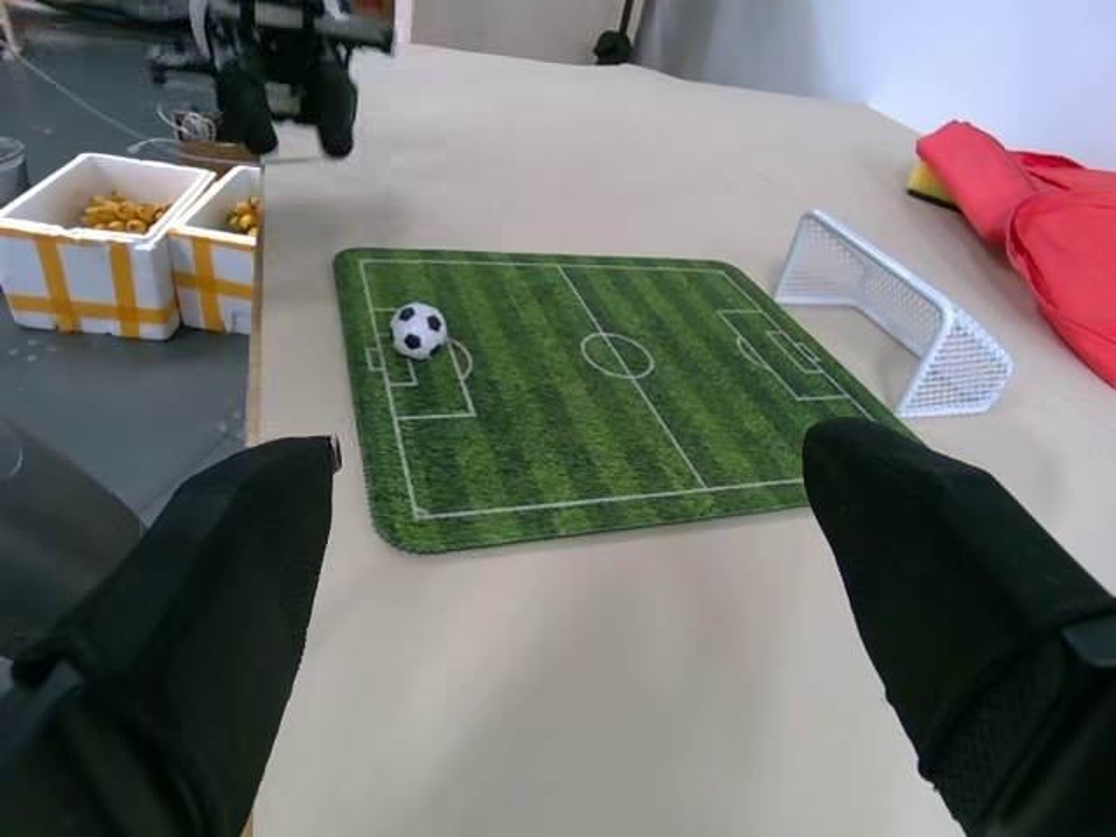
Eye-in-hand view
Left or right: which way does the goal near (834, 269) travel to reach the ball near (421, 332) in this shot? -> left
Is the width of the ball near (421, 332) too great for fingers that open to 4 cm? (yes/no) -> No.
